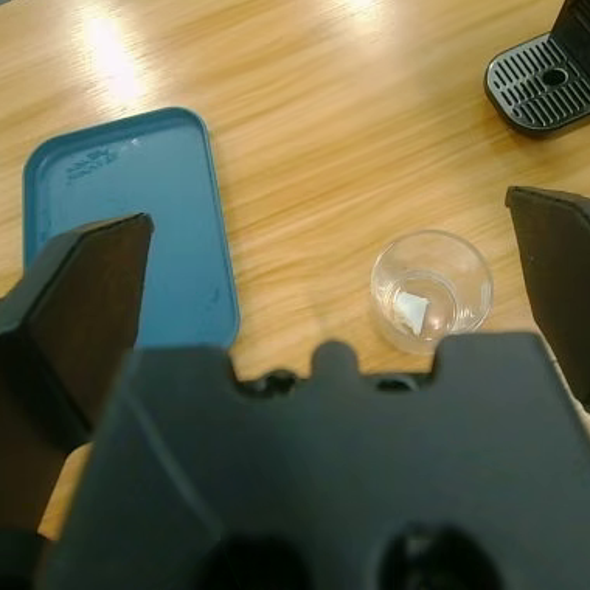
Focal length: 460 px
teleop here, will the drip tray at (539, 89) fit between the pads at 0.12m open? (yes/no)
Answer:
Yes.
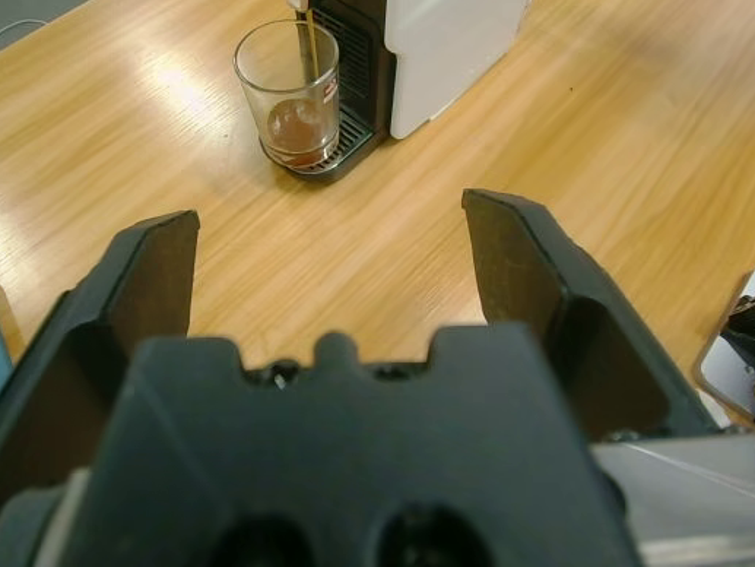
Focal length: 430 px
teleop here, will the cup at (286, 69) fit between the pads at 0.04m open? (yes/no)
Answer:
No.
